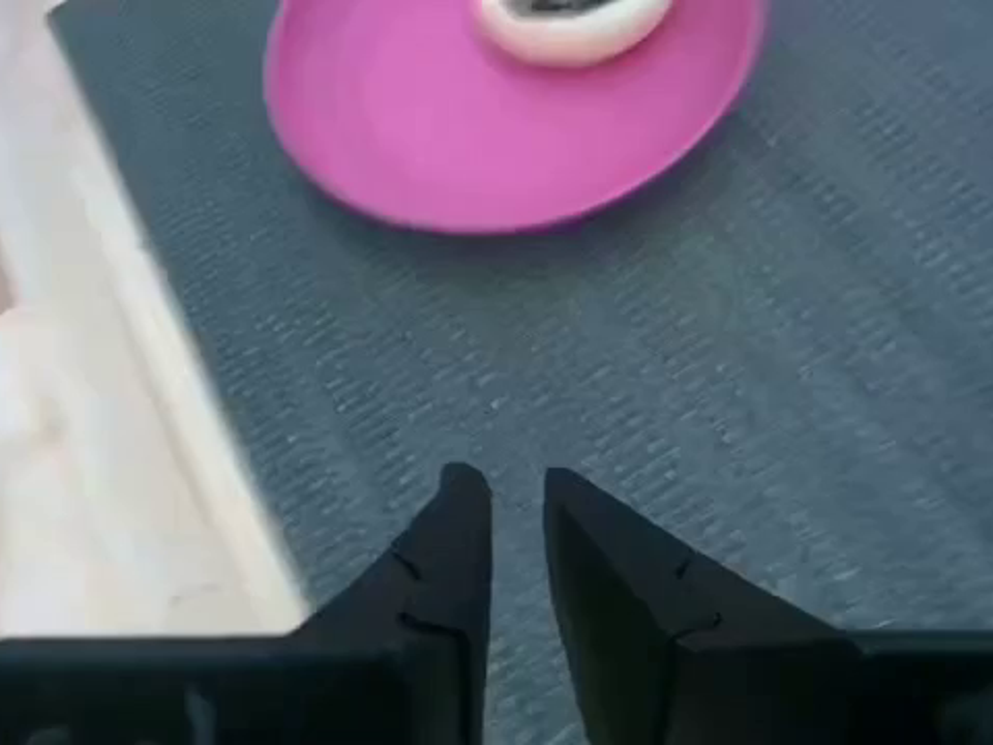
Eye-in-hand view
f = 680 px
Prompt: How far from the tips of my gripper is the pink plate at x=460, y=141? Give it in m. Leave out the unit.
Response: 0.202

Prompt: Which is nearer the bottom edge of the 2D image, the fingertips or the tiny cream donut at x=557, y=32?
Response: the fingertips

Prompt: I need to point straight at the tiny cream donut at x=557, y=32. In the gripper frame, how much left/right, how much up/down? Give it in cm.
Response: 2.9 to the right; 8.9 up

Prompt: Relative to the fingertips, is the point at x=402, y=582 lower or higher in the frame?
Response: lower

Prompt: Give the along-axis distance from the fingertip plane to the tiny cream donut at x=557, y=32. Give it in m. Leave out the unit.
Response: 0.189

